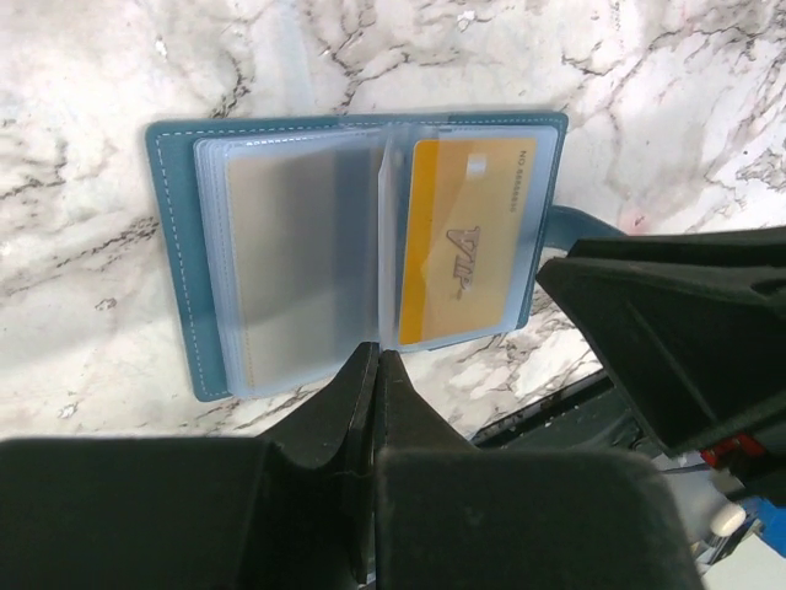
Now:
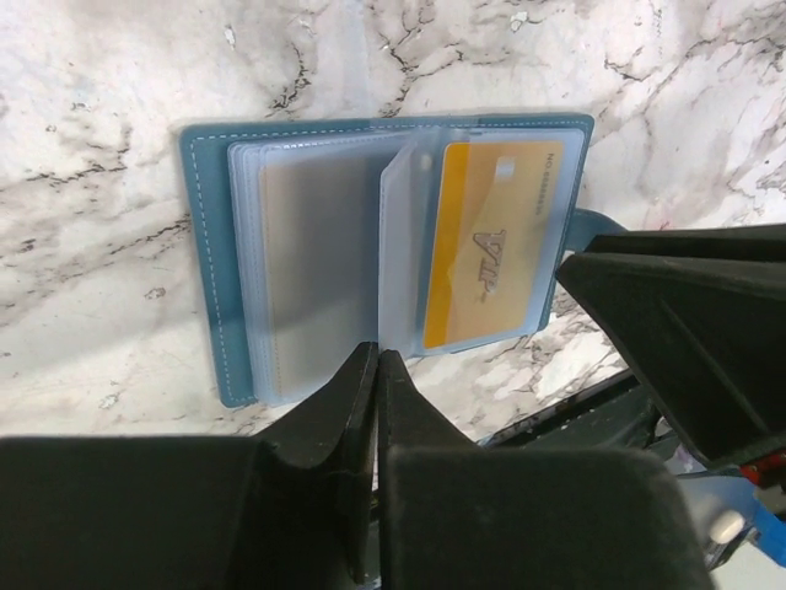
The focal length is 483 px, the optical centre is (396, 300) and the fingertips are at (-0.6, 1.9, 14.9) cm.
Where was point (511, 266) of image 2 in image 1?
[486, 263]
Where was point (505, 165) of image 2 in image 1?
[476, 162]
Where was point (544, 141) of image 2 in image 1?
[516, 139]
